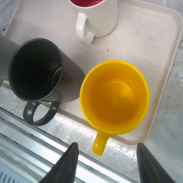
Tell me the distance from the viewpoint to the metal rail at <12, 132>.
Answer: It's 0.242 m away.
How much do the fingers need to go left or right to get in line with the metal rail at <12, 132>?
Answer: For the metal rail at <12, 132>: 0.212 m left.
